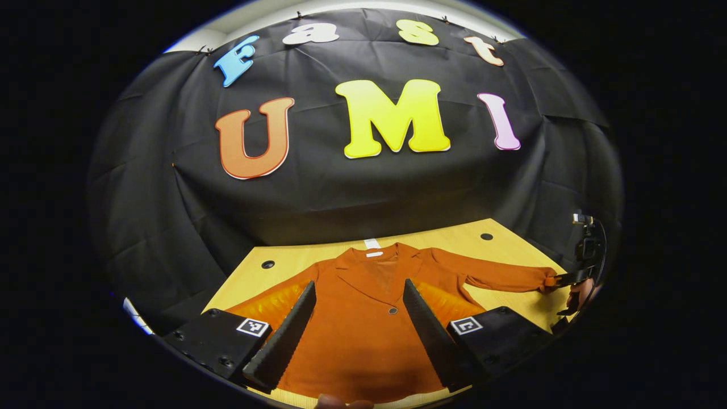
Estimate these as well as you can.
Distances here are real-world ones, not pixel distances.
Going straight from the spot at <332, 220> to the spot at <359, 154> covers 26.8 centimeters.
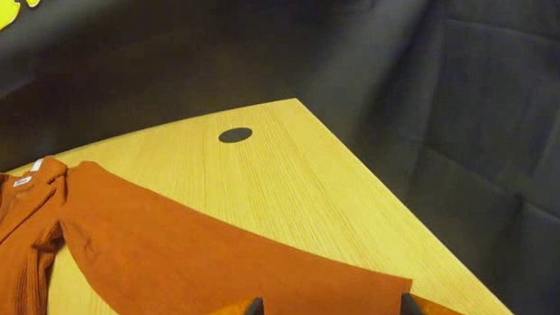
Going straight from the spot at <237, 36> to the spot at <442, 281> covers 50.3 centimeters.
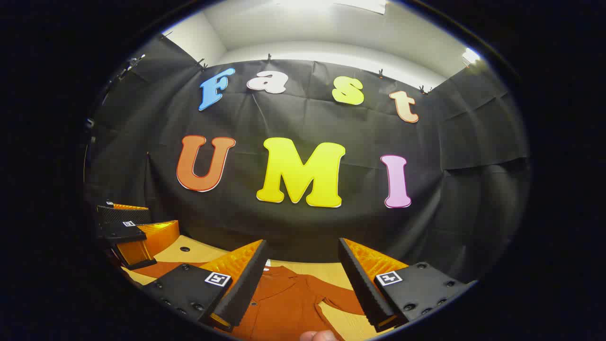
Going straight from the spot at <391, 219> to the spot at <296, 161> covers 53.9 centimeters.
